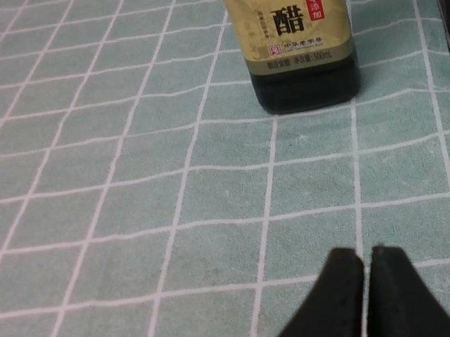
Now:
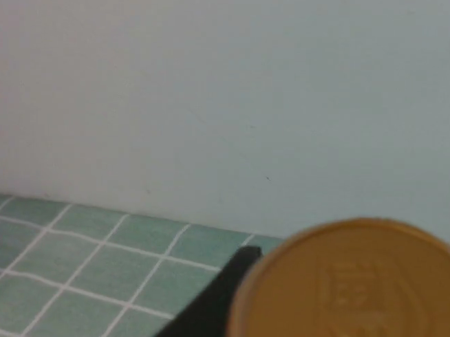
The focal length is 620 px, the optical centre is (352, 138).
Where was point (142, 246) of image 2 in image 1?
out of view
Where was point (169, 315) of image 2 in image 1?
[94, 18]
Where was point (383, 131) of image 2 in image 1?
out of view
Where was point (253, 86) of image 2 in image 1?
out of view
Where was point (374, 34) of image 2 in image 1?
out of view
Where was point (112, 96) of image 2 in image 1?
out of view
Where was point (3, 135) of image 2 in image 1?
out of view
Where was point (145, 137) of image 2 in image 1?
out of view
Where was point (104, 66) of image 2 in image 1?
out of view
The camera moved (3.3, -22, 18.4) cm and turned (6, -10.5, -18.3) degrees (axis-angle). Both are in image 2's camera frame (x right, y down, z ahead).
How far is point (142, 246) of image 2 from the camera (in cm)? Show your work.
In image 1: out of view, so can't triangulate
Estimated depth ≈ 48.1 cm
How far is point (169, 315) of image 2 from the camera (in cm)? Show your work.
In image 1: (94, 18)
Lens distortion: small
With the camera's turn undone = (94, 18) rotated by (-6, 10.5, 18.3) degrees = (257, 36)
Parallax in y = 36 − 315 = -279 px
Pixels from centre = 36 − 138 = -102 px
Depth = (focal length × move down − pixels from centre × move ahead) / parallax = (620 × (-22) − (-102) × 18.4) / (-279) = (-13640 − (-1876.8)) / (-279) = -11763.2 / (-279) = 42.2 cm
